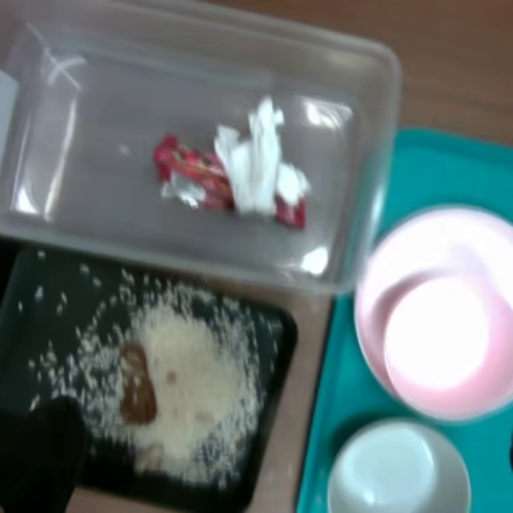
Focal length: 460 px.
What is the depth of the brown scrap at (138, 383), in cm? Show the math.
Actual size ≈ 6.9 cm
Edge pixels: (138, 344), (138, 423)
Size in the image = 423 - 344 = 79 px
Distance from the camera = focal length · actual size / size in the image = 460 · 6.9 / 79 = 40.2 cm
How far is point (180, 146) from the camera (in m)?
0.392
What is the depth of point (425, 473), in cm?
42.0
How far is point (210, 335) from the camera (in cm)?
41.6
